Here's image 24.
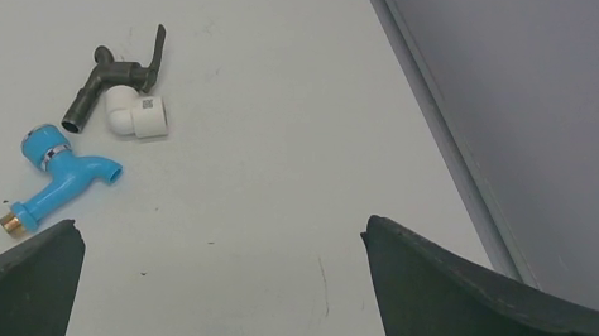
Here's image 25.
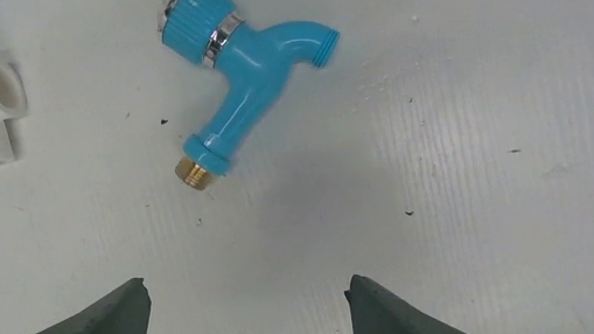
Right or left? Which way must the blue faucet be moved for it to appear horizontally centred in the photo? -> right
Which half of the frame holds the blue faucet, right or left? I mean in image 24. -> left
